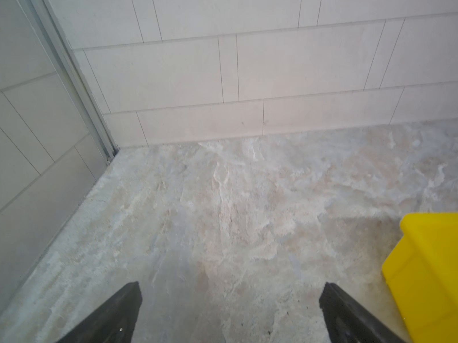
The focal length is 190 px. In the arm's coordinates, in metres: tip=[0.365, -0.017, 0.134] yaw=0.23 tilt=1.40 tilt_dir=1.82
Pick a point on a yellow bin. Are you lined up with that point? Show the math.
Yellow bin: pixel (448, 267)
Going straight down, the gripper lands: below the image
Gap right in the image ~ 0.156 m
Gap up in the image ~ 0.029 m
Image right, in the arm's axes = (cos(yaw), sin(yaw)) = (cos(0.23), sin(0.23)) = (0.974, 0.228)
Image up, in the arm's axes = (-sin(yaw), cos(yaw)) = (-0.228, 0.974)
Move = gap right * image right + gap up * image up = 0.156 * (0.974, 0.228) + 0.029 * (-0.228, 0.974) = (0.145, 0.064) m
New position = tip + move = (0.365, -0.017) + (0.145, 0.064) = (0.510, 0.047) m
Length of the move = sqrt(0.145**2 + 0.064**2) = 0.158 m
Lined up (within 0.02 m)? 0.158 >= 0.02, so no
